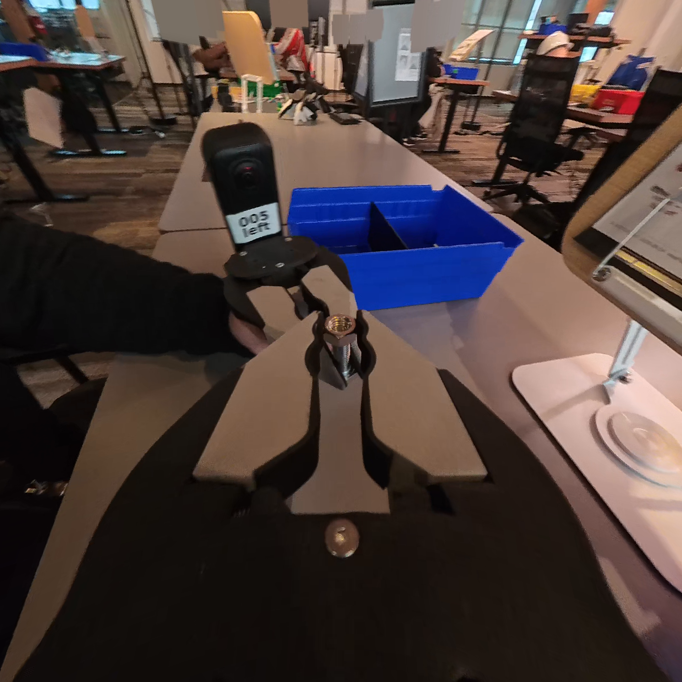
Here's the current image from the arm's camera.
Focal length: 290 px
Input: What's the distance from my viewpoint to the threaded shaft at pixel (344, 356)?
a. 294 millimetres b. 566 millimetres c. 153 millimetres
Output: c. 153 millimetres
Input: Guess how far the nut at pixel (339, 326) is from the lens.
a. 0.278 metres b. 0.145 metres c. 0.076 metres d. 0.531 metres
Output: b. 0.145 metres
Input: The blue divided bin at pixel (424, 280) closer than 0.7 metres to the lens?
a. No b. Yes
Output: b. Yes
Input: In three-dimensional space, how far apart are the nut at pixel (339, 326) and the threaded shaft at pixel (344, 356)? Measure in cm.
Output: 1.8 centimetres
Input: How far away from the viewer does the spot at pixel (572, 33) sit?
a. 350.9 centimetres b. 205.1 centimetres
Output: a. 350.9 centimetres
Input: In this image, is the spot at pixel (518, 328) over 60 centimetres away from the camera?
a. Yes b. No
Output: b. No
